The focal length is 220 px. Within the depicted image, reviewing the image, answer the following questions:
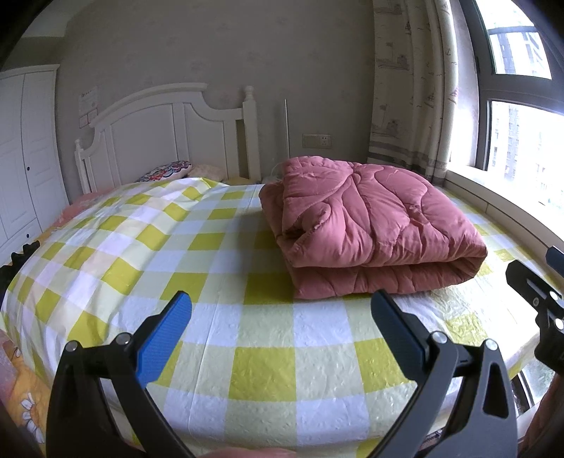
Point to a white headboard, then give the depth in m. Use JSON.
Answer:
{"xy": [169, 130], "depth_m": 1.164}

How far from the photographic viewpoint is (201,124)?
1.161 metres

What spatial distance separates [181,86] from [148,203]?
1.088 m

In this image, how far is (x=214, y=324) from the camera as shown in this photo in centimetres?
19.8

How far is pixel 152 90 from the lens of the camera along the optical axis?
3.333 ft

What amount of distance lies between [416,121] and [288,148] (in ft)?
2.493

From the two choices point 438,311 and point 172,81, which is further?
point 172,81

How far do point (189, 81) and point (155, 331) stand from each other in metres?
1.465

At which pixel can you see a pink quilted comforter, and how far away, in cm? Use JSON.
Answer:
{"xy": [367, 229], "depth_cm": 16.8}

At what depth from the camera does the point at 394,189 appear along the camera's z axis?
22.4 cm

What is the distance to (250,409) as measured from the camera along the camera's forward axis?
120mm

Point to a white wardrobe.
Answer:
[21,159]

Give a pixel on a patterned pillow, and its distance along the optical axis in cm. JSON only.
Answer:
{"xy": [166, 171], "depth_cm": 98.2}

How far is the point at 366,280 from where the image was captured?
20.0 centimetres

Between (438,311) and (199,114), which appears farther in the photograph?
(199,114)

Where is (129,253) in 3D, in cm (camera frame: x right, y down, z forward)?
(-26.2, 3.6, 30.5)

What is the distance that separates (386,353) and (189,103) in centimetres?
146.7

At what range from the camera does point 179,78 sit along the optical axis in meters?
1.005

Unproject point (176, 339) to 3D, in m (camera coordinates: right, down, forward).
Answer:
(-0.051, 0.051, 0.086)

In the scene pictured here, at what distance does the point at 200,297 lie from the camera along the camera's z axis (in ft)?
0.778

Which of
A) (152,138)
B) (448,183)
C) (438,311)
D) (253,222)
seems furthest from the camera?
(152,138)
